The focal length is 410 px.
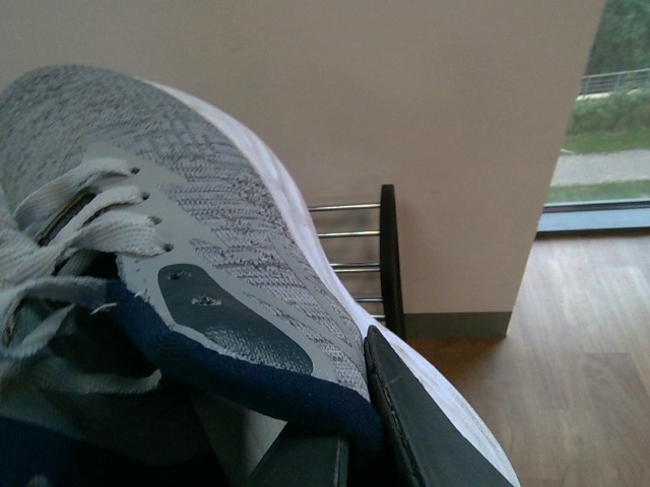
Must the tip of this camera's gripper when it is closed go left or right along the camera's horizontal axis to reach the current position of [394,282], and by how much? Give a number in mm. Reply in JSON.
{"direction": "right", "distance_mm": 79}

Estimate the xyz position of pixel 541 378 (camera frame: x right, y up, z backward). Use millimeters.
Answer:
(467, -282, -866)

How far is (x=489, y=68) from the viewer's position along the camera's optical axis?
18.62 inches

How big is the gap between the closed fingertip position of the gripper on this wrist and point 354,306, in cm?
1.4

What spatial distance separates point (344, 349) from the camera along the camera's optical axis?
3.21 inches

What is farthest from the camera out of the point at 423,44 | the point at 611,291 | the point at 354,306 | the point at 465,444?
the point at 611,291

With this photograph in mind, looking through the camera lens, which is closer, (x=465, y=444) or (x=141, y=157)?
(x=465, y=444)

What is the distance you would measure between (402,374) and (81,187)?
0.10 m

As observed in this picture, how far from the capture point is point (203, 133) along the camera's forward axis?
0.466ft

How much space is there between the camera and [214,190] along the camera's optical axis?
0.12m

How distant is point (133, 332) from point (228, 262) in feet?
0.09

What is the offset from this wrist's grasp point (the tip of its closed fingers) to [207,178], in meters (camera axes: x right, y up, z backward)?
(-0.044, 0.044, -0.025)

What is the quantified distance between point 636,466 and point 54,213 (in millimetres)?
967

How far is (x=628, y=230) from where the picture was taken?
3.607 ft

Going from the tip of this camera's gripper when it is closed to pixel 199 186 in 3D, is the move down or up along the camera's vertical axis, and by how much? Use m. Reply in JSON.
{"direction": "up", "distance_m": 0.041}

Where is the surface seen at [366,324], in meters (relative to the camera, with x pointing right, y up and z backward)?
(0.011, -0.020, -0.106)

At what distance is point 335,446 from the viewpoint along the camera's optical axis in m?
0.06

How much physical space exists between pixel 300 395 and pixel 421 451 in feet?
0.07

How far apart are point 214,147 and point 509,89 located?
46.7 centimetres

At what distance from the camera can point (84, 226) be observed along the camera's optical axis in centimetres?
9.5

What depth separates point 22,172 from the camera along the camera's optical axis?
0.470 ft

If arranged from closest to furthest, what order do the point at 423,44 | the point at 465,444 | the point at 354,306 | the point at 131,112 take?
the point at 465,444 → the point at 354,306 → the point at 131,112 → the point at 423,44

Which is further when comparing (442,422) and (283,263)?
(283,263)

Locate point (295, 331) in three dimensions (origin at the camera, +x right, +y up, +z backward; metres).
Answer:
(-0.006, -0.016, -0.078)

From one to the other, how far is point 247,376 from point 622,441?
3.141ft

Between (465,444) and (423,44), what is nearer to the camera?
(465,444)

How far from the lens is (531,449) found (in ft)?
2.52
